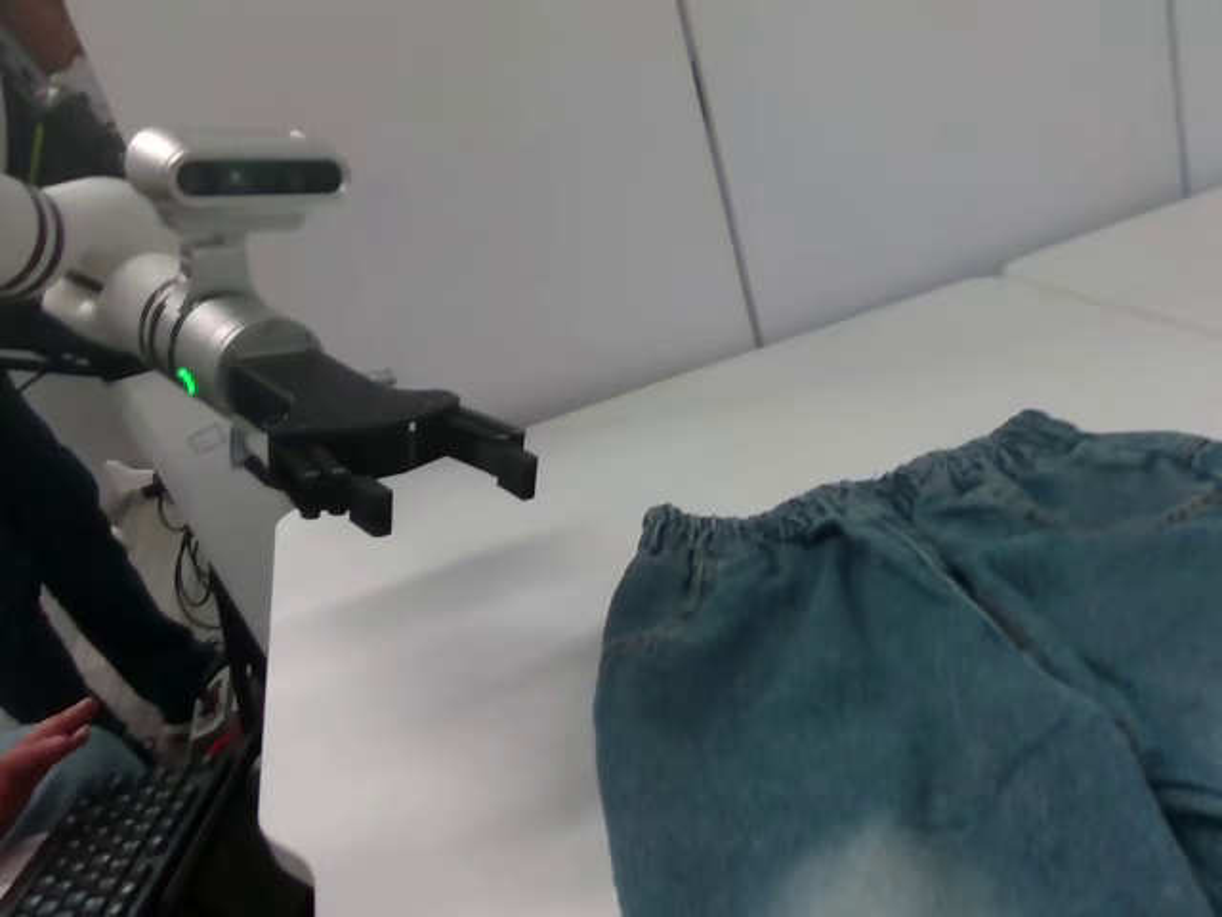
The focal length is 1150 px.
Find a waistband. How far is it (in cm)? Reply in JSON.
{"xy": [1028, 438], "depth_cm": 55.8}
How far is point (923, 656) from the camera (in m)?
0.460
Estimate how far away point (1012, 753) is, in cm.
40.1
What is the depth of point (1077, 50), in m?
0.878
